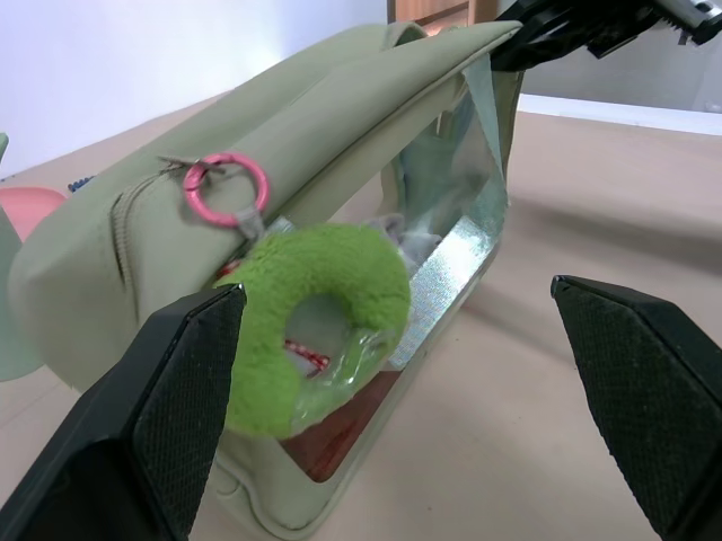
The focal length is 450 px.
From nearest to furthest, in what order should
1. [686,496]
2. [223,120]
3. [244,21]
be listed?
[686,496]
[223,120]
[244,21]

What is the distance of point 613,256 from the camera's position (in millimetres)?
331

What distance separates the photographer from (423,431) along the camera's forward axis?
226 millimetres

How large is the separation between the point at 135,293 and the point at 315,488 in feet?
0.38

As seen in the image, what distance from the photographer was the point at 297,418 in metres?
0.13

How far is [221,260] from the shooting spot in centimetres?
12.6

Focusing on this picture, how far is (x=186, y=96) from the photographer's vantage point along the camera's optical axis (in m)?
0.76

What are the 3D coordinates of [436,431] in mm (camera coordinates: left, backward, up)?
(-38, -225, -80)

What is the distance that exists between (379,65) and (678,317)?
0.15 m

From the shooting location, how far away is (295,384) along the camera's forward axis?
12.8 centimetres

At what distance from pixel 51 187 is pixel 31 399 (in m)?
0.37

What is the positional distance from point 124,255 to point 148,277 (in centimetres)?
1.1

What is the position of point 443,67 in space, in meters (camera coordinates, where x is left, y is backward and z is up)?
(-0.035, -0.185, 0.086)

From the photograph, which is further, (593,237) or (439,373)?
(593,237)

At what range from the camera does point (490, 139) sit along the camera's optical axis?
0.23 metres

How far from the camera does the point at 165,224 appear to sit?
0.429 feet

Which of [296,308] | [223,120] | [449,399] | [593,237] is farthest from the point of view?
[593,237]

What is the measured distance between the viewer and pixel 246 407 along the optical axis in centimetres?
12.2

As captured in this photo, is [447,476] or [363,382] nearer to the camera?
[363,382]

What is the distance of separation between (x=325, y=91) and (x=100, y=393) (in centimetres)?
13.8

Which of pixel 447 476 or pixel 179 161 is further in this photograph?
pixel 447 476

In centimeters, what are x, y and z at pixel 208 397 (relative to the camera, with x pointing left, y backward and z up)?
(2.7, -7.8, -2.2)

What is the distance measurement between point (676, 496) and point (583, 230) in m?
0.34
